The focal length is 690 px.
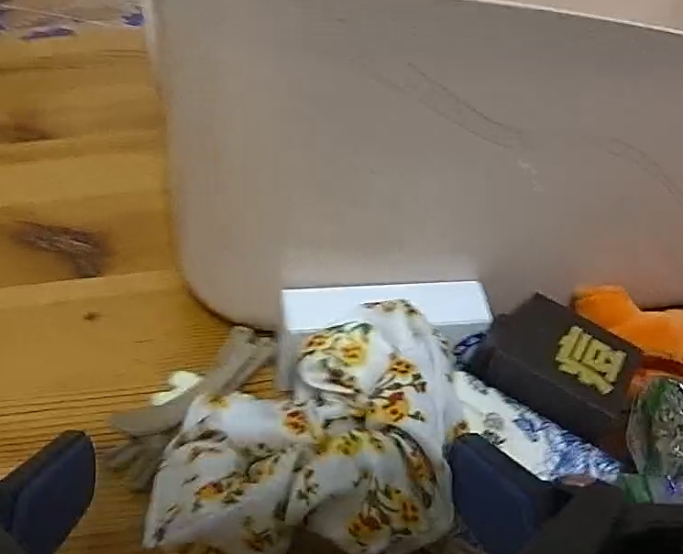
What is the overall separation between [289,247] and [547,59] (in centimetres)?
8.4

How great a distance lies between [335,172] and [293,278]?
3.9cm

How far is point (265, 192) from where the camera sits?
0.561 ft

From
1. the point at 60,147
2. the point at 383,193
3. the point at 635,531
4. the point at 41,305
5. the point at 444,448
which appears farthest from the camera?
the point at 60,147

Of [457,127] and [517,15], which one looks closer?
[517,15]

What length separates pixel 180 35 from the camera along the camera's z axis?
0.148m

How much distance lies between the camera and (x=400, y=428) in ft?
0.498

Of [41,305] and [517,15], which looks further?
[41,305]

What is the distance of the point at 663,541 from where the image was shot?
3.49 inches

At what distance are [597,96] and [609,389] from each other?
0.264ft

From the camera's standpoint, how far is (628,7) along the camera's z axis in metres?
0.362

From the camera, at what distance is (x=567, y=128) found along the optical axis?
16.7 cm

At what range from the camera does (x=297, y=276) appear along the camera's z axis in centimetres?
19.3

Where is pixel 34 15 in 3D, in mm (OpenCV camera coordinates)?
(-203, -178, 403)

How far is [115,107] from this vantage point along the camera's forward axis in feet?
1.047

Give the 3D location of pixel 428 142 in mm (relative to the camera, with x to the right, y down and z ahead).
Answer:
(21, -33, 164)

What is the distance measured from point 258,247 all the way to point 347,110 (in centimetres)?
5.0

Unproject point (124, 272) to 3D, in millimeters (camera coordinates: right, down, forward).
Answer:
(-77, -2, 234)

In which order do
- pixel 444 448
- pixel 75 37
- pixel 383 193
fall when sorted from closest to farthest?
pixel 444 448, pixel 383 193, pixel 75 37

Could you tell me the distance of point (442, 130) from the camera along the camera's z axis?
0.162 m

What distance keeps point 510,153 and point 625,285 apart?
0.285ft

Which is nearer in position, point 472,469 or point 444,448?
point 472,469

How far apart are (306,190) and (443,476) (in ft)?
0.253
